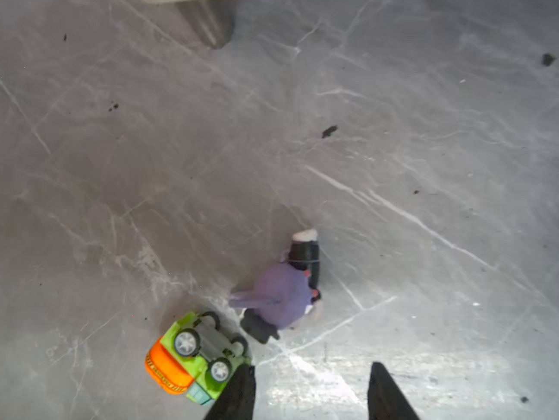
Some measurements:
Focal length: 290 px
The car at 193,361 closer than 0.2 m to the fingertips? Yes.
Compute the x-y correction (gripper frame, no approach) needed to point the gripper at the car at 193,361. 0.060 m left; 0.045 m down.
